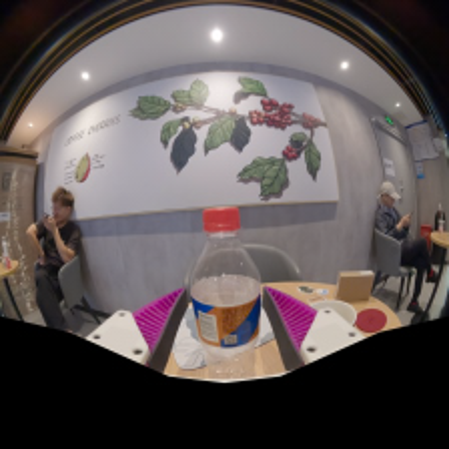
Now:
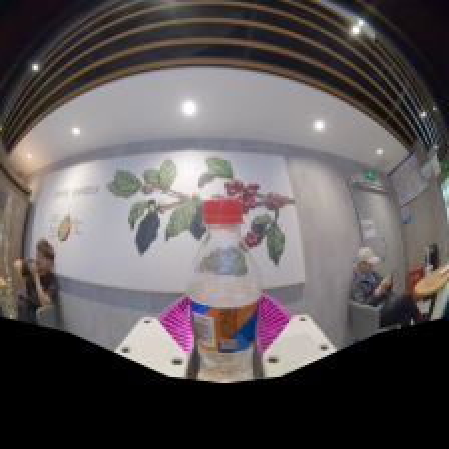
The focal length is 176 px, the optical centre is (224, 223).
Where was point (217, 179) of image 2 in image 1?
[252, 96]
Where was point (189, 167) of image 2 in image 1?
[221, 85]
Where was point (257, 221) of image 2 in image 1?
[295, 137]
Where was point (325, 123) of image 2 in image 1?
[349, 65]
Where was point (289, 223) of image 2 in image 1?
[324, 143]
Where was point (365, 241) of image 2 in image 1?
[387, 177]
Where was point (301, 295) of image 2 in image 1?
[335, 214]
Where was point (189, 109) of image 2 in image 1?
[216, 35]
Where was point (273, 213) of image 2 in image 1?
[309, 131]
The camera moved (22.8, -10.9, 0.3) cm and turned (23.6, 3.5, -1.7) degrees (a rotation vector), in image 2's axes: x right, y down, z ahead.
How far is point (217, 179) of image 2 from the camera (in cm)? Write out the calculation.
Match in image 1: (252, 96)
Lens distortion: too large to triangulate
Depth by eye ~ 146.0 cm
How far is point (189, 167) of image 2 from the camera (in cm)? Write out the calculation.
Match in image 1: (221, 85)
Lens distortion: too large to triangulate
Depth by eye ~ 147.0 cm
